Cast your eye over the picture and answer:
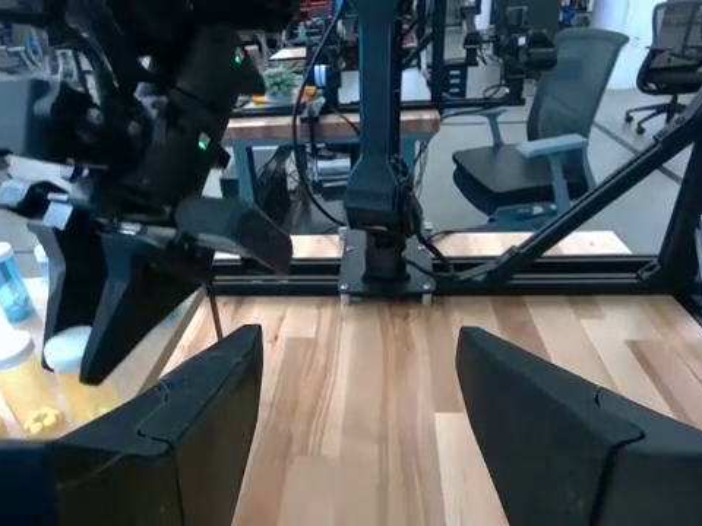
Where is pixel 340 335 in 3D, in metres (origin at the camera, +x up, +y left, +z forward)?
(-0.086, 0.014, 0.566)

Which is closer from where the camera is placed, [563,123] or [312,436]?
[312,436]

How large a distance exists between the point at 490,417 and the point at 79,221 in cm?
21.5

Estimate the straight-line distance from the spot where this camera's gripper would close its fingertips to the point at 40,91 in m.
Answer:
0.165

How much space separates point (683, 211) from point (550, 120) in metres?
1.504

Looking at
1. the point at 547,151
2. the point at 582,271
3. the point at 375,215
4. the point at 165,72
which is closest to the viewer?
the point at 165,72

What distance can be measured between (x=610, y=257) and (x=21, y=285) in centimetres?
67.9

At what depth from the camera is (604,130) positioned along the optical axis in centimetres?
383.8

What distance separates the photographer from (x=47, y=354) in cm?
21.7

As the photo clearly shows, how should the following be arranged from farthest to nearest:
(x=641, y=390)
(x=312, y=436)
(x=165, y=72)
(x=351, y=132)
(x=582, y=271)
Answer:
(x=351, y=132)
(x=582, y=271)
(x=641, y=390)
(x=312, y=436)
(x=165, y=72)

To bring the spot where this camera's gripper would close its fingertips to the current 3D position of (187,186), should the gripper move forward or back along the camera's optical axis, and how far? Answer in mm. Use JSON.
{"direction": "forward", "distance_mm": 132}

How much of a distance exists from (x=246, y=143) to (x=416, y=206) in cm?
111.1

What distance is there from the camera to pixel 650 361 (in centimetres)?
50.7

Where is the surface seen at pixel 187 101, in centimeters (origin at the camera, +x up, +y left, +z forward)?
(8.1, 8.2, 23.4)

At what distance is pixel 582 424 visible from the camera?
0.218ft

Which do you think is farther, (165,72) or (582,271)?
(582,271)

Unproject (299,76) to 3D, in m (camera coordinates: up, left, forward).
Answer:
(0.667, 0.188, 1.690)

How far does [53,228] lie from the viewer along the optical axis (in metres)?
0.219

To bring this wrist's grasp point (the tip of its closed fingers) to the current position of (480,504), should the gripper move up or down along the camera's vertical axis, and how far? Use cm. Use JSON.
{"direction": "down", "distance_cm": 17.1}

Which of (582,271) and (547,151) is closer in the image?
(582,271)

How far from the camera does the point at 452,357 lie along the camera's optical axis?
1.724ft

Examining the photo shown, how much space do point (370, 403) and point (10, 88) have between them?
39.2cm

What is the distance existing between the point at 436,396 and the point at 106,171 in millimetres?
372

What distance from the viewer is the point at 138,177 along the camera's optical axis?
8.75 inches

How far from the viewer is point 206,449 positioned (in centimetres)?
6.6

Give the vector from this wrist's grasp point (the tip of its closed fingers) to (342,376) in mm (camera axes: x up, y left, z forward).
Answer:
(-101, 14, 396)

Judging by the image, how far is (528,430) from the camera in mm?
79
